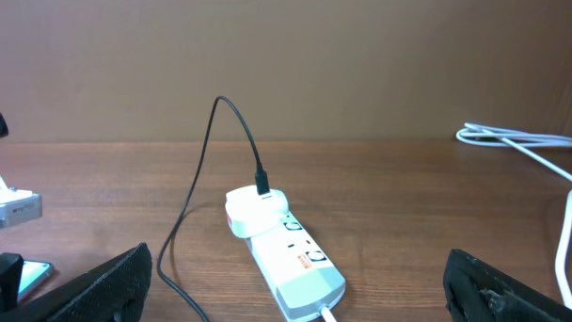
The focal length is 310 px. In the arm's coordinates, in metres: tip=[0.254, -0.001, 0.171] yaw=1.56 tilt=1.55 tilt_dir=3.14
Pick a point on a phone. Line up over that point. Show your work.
Phone: at (36, 271)
Going straight down, the gripper lands: below the image
Error right in the image: about -0.283 m
Error up in the image: about 0.160 m
Image right, in the arm's axes = (cos(yaw), sin(yaw)) = (cos(1.56), sin(1.56)) = (0.011, 1.000)
Image up, in the arm's axes = (-sin(yaw), cos(yaw)) = (-1.000, 0.011)
Move = error right * image right + error up * image up = -0.283 * (0.011, 1.000) + 0.160 * (-1.000, 0.011) = (-0.163, -0.281) m
New position = tip + move = (0.254, -0.001) + (-0.163, -0.281) = (0.091, -0.282) m
Distance to move = sqrt((-0.163)^2 + (-0.281)^2) = 0.325 m
Lined up to begin with (within 0.02 m)? 0.325 >= 0.02, so no
